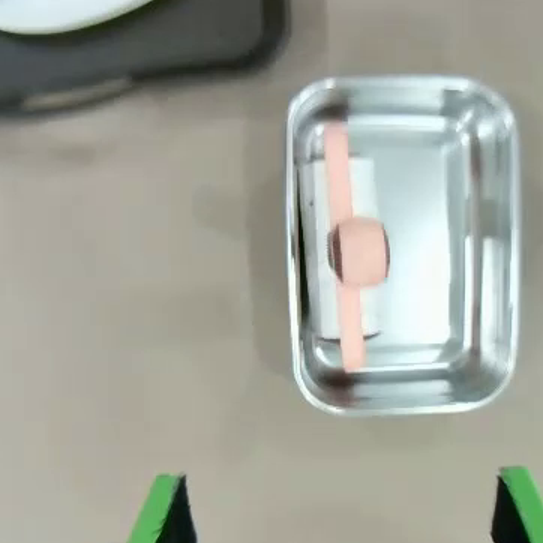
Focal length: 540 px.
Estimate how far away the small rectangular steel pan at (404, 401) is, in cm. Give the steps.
True span ≈ 18.8 cm
Edge pixels: (403, 75), (403, 413)
Span in pixels = 413 - 75 = 338 px
Depth = focal length * true span / span in pixels = 540 * 18.8 / 338 = 30.0 cm
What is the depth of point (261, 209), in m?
0.34
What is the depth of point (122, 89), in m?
0.32
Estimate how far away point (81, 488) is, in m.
0.36
